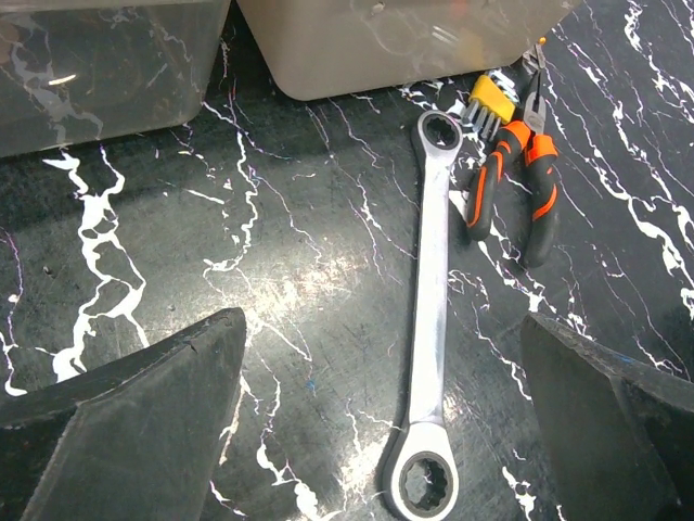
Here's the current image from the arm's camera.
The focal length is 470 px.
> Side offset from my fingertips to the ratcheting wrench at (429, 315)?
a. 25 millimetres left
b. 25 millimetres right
b
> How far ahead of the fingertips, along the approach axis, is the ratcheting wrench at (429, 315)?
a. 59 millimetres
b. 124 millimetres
a
